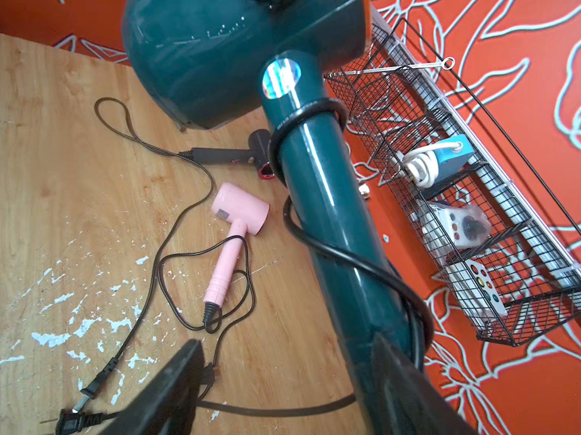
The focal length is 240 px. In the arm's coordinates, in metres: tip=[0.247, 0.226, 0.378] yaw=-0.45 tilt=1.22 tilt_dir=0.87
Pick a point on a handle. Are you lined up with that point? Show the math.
Handle: at (219, 283)
Spot straight below the gripper: (140, 399)
Gap right in the picture ≈ 0.065 m
Gap up in the picture ≈ 0.157 m
Picture right, in the arm's axes = (cos(yaw), sin(yaw)) = (cos(-0.45), sin(-0.45)) = (0.900, -0.435)
Picture up, in the arm's axes = (-sin(yaw), cos(yaw)) = (0.435, 0.900)
Move = gap right × picture right + gap up × picture up = 0.065 × (0.900, -0.435) + 0.157 × (0.435, 0.900) = (0.127, 0.113) m
Target = tip + move = (0.247, 0.226) + (0.127, 0.113) = (0.374, 0.339) m
Distance to move = √(0.127² + 0.113²) = 0.170 m
Lined up (within 0.02 m)? 0.170 ≥ 0.02, so no
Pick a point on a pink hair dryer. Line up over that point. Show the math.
Pink hair dryer: at (241, 209)
Spot straight below the gripper: (140, 399)
Gap right in the picture ≈ 0.075 m
Gap up in the picture ≈ 0.300 m
Picture right, in the arm's axes = (cos(yaw), sin(yaw)) = (cos(-0.45), sin(-0.45)) = (0.900, -0.435)
Picture up, in the arm's axes = (-sin(yaw), cos(yaw)) = (0.435, 0.900)
Move = gap right × picture right + gap up × picture up = 0.075 × (0.900, -0.435) + 0.300 × (0.435, 0.900) = (0.198, 0.237) m
Target = tip + move = (0.247, 0.226) + (0.198, 0.237) = (0.445, 0.463) m
Distance to move = √(0.198² + 0.237²) = 0.309 m
Lined up before the move (within 0.02 m)? 0.309 ≥ 0.02, so no
